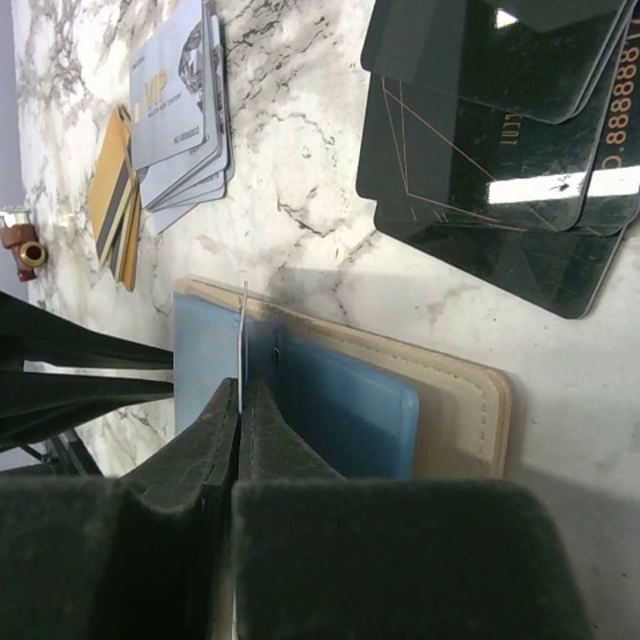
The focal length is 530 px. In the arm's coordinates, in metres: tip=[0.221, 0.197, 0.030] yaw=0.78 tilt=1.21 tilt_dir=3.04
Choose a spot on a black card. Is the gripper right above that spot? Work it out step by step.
Black card: at (523, 59)
Where the gripper would land: (302, 385)
Gap right in the picture ≈ 0.076 m
Gap up in the picture ≈ 0.067 m
Picture right, in the arm's axes = (cos(yaw), sin(yaw)) = (cos(0.78), sin(0.78)) = (0.711, 0.703)
Picture up, in the arm's axes = (-sin(yaw), cos(yaw)) = (-0.703, 0.711)
Move = gap right * picture right + gap up * picture up = 0.076 * (0.711, 0.703) + 0.067 * (-0.703, 0.711) = (0.007, 0.101) m
New position = tip + move = (0.221, 0.197) + (0.007, 0.101) = (0.228, 0.298) m
Length of the move = sqrt(0.007^2 + 0.101^2) = 0.101 m
Lined up (within 0.02 m)? 0.101 >= 0.02, so no
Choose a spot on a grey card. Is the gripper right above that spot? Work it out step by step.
Grey card: at (167, 70)
Where the gripper would land: (302, 385)
Gap right in the picture ≈ -0.079 m
Gap up in the picture ≈ 0.119 m
Picture right, in the arm's axes = (cos(yaw), sin(yaw)) = (cos(0.78), sin(0.78)) = (0.711, 0.703)
Picture up, in the arm's axes = (-sin(yaw), cos(yaw)) = (-0.703, 0.711)
Move = gap right * picture right + gap up * picture up = -0.079 * (0.711, 0.703) + 0.119 * (-0.703, 0.711) = (-0.140, 0.029) m
New position = tip + move = (0.221, 0.197) + (-0.140, 0.029) = (0.081, 0.226) m
Length of the move = sqrt((-0.140)^2 + 0.029^2) = 0.143 m
Lined up (within 0.02 m)? 0.143 >= 0.02, so no
